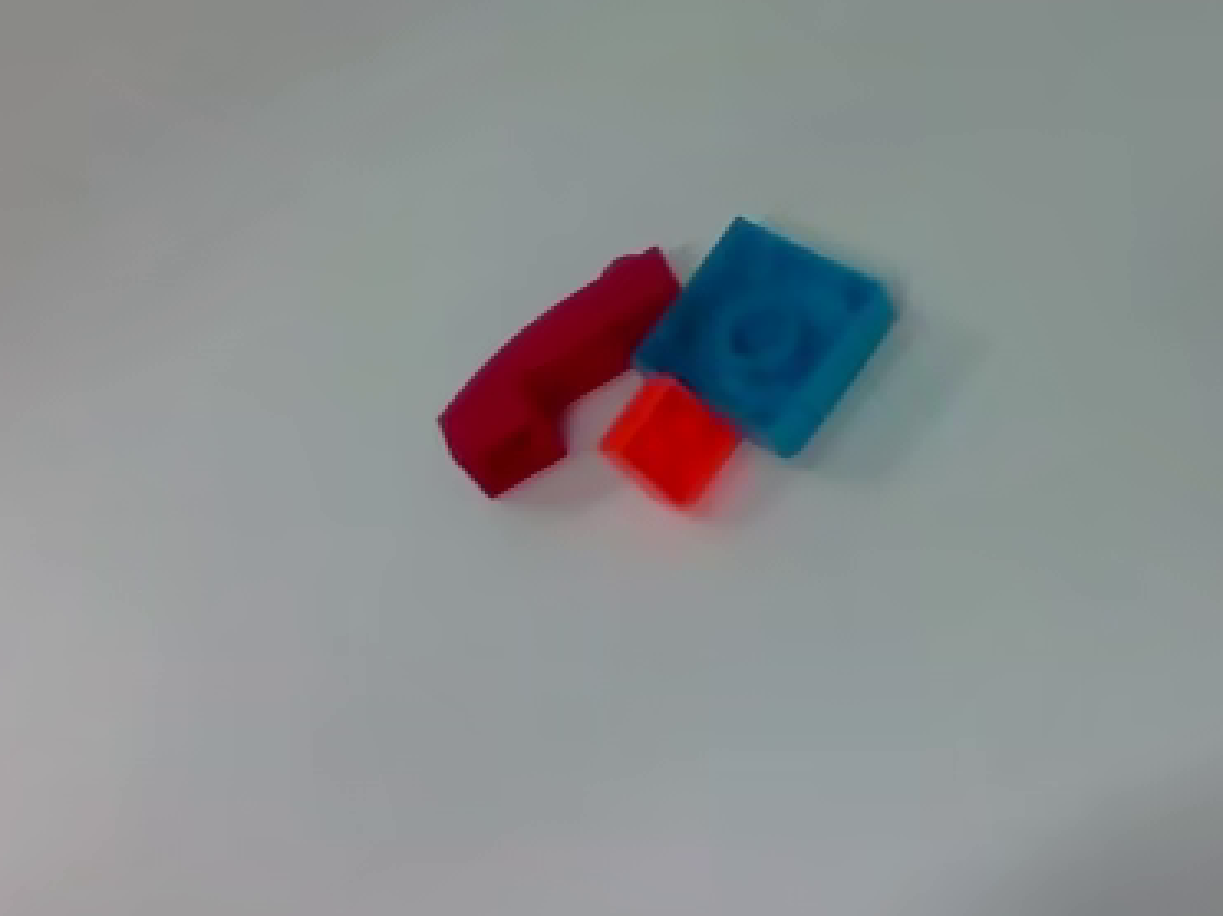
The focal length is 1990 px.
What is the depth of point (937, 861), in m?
0.29
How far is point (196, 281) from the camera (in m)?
0.40
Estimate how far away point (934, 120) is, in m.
0.35
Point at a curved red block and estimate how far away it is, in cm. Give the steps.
Position in the image: (506, 416)
Edges: (466, 468), (669, 265)
Span in pixels = sqrt((669 - 466)^2 + (468 - 265)^2) = 287 px
True span: about 4.9 cm
Depth = focal length * true span / span in pixels = 1990 * 4.9 / 287 = 34.0 cm
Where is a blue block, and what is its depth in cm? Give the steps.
Position in the image: (776, 324)
Edges: (692, 280), (848, 384)
Span in pixels = sqrt((848 - 692)^2 + (384 - 280)^2) = 187 px
True span: about 3.3 cm
Depth = focal length * true span / span in pixels = 1990 * 3.3 / 187 = 35.1 cm
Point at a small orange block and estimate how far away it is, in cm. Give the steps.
Position in the image: (674, 446)
Edges: (626, 407), (712, 474)
Span in pixels = sqrt((712 - 626)^2 + (474 - 407)^2) = 109 px
True span: about 1.8 cm
Depth = focal length * true span / span in pixels = 1990 * 1.8 / 109 = 32.9 cm
